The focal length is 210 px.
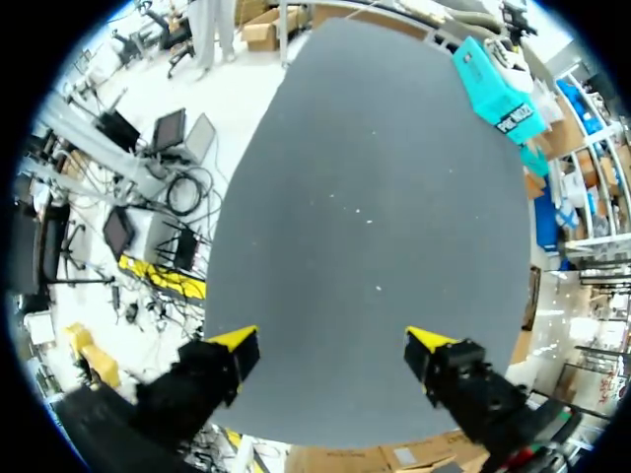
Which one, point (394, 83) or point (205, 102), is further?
point (205, 102)

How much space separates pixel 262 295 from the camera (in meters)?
0.27

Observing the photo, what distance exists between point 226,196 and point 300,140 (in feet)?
0.48

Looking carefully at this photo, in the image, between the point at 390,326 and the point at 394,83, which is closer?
the point at 390,326

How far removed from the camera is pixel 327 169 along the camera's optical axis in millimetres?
294

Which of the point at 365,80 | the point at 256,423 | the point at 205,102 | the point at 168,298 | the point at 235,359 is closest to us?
the point at 235,359

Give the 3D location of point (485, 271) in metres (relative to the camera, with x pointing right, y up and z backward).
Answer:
(0.306, -0.038, -0.319)

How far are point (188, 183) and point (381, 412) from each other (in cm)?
122.5

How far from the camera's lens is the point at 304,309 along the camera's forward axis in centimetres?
27.5

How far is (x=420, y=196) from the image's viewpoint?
31.0cm

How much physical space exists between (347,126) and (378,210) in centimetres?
15.8

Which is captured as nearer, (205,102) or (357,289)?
(357,289)

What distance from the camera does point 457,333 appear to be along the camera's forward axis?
0.994 feet

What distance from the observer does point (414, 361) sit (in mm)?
88

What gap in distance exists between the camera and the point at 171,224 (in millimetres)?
769

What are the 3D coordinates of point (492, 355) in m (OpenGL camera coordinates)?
(0.370, -0.234, -0.314)

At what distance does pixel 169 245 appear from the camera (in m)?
0.80

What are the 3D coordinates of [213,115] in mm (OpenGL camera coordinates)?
(-738, 869, -945)

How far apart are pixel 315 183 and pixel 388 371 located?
1.033ft

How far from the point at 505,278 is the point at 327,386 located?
0.42m

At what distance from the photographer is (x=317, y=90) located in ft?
1.00

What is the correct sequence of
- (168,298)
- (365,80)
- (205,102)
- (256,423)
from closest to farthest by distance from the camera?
(256,423)
(365,80)
(168,298)
(205,102)

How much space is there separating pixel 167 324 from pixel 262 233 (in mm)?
1178
